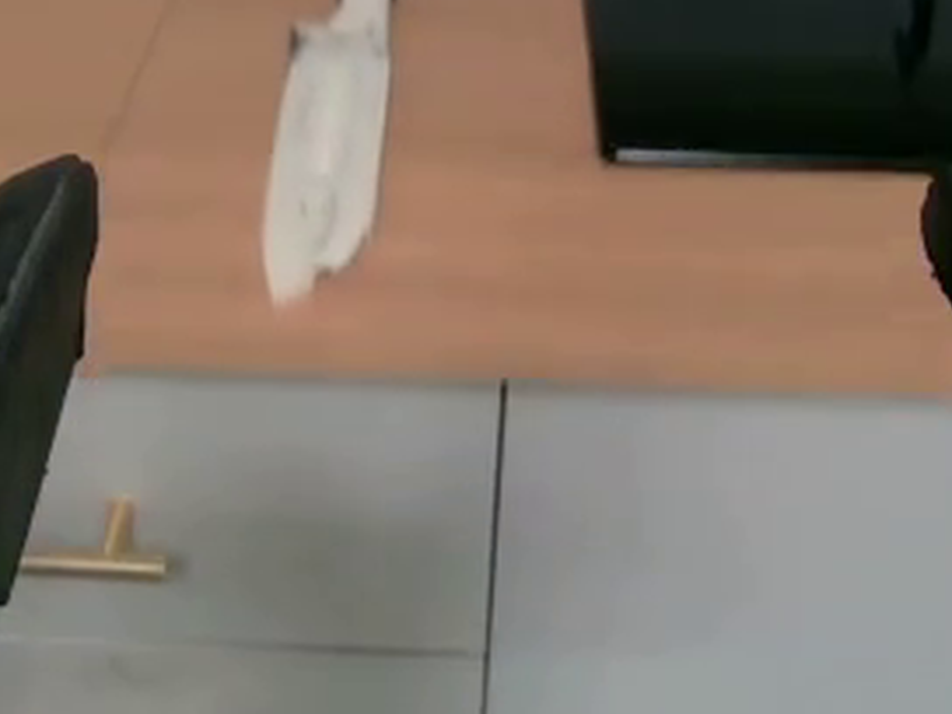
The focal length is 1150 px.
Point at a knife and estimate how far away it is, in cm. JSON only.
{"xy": [320, 208], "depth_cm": 42.1}
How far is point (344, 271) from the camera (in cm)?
41.0
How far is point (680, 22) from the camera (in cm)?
52.2
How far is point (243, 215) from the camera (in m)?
0.429
